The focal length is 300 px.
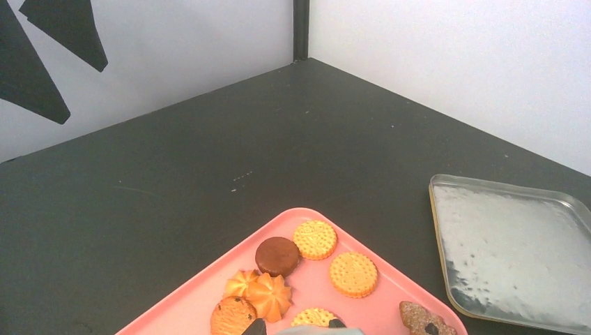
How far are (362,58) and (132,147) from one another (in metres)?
0.509

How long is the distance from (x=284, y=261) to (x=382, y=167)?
0.219 metres

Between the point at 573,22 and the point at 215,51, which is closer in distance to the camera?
the point at 573,22

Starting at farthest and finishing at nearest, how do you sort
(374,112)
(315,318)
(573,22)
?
(374,112) > (573,22) > (315,318)

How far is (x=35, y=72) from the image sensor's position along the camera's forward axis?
0.196 m

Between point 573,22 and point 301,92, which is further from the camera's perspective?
point 301,92

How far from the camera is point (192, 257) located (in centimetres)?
32.6

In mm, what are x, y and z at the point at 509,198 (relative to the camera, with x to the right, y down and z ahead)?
(281, 39, 387)

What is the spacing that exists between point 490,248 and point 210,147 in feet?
1.295

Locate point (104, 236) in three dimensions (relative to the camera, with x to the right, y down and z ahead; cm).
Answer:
(-21.8, 7.8, 34.7)

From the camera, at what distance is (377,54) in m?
0.647

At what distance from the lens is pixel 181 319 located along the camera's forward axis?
0.899 ft

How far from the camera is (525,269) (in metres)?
0.309

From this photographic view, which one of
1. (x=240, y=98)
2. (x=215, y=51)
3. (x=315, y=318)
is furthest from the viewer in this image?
(x=215, y=51)

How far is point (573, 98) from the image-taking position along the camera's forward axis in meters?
0.425

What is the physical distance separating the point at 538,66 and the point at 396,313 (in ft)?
1.386

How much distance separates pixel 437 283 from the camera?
30.2cm

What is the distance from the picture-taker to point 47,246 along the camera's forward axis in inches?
13.25

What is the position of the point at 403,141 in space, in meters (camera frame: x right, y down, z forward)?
(0.182, -0.044, 0.491)

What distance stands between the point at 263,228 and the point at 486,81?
1.476 feet

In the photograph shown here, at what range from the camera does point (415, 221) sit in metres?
0.363

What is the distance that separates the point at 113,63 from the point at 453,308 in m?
0.640

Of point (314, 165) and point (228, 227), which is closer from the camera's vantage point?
point (228, 227)
